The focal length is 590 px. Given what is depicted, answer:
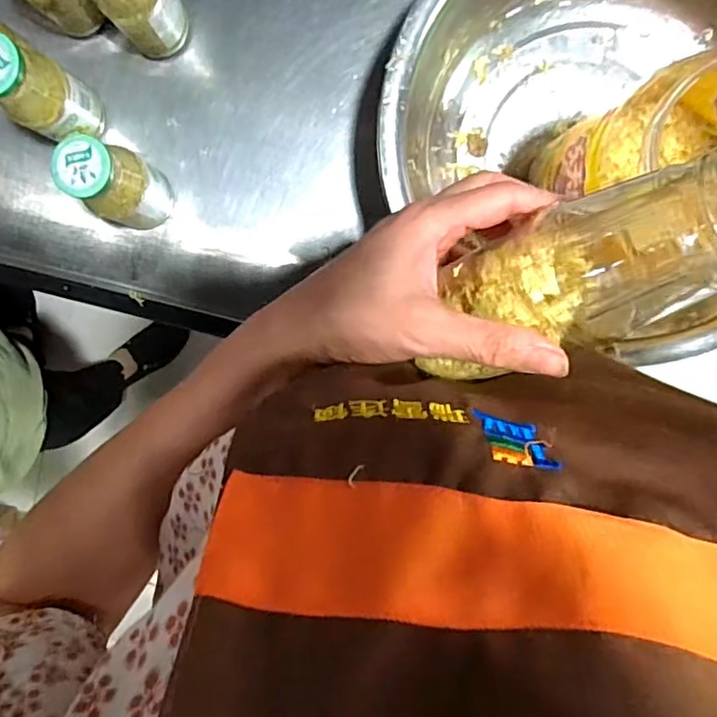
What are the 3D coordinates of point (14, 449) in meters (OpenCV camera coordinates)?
(-0.478, 0.125, 0.762)

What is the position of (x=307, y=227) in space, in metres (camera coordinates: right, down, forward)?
(-0.058, -0.142, 0.627)

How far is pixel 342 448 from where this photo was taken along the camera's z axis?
18.1 centimetres

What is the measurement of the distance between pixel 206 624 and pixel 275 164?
1.817ft

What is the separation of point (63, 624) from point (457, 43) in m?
0.561

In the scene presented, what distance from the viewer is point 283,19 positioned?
58.6 centimetres

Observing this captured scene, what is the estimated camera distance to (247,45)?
59.1 centimetres

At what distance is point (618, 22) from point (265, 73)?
13.63 inches

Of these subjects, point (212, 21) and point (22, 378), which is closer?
point (212, 21)

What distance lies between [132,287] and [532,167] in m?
0.429

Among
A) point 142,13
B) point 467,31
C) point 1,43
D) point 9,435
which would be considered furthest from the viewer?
point 9,435

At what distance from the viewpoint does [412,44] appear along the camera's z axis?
482 millimetres

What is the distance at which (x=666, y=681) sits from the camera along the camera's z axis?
13.5 centimetres

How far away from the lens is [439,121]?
594 millimetres

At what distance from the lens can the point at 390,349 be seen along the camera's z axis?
0.866 ft

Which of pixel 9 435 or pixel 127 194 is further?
pixel 9 435

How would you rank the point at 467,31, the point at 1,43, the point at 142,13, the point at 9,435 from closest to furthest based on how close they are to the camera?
1. the point at 1,43
2. the point at 142,13
3. the point at 467,31
4. the point at 9,435

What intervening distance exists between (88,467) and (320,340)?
14.2 centimetres

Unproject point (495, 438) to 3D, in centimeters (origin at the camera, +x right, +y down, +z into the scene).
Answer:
(4.2, 2.5, 19.6)

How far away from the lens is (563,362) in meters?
0.259

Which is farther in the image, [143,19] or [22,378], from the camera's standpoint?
[22,378]

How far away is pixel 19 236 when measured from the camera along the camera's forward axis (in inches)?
23.95

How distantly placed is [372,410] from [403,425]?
1.2cm
